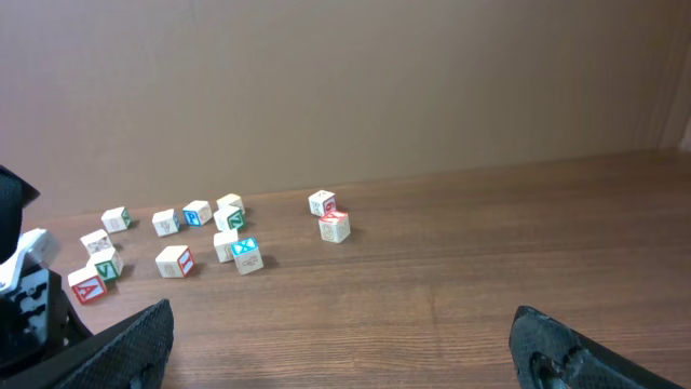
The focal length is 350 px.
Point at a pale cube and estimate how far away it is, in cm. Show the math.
Pixel: (224, 238)
Edges: (224, 232), (231, 260)
Span in pixels = √((231 − 224)² + (260 − 232)²) = 29 px
True span ≈ 3.7 cm
Depth = focal length × true span ÷ span in pixels = 350 × 3.7 ÷ 29 = 44.7 cm
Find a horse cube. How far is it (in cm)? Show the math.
Pixel: (335, 225)
Edges: (332, 211), (336, 242)
Span in pixels = √((336 − 332)² + (242 − 211)²) = 31 px
True span ≈ 4.2 cm
Depth = focal length × true span ÷ span in pixels = 350 × 4.2 ÷ 31 = 47.4 cm
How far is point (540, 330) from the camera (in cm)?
8.1
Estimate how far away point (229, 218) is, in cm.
52.2
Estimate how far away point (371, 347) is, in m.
0.31
